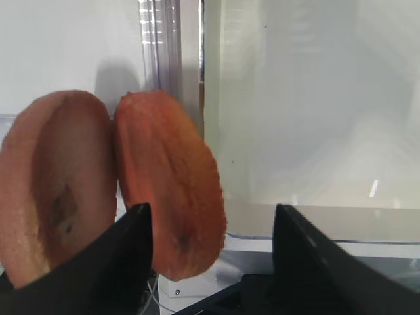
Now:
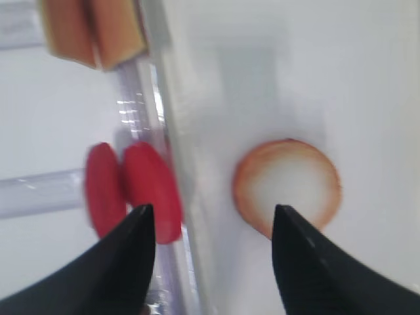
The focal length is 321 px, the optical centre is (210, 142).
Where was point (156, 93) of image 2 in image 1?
out of view
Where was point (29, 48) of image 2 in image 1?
out of view
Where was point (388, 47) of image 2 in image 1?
out of view
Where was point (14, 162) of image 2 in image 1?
out of view
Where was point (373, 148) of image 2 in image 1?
out of view
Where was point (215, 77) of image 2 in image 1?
out of view
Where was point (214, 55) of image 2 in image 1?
out of view
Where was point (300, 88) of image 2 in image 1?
out of view
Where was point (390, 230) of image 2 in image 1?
out of view
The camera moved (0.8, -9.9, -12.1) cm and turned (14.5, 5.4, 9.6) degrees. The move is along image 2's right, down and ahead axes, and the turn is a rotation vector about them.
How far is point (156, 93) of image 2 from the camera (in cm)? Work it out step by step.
Same point in image 1: out of view, so can't triangulate
Depth by eye ~ 28.0 cm
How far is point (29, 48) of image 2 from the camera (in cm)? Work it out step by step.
Same point in image 1: out of view, so can't triangulate
Depth by eye ~ 26.1 cm
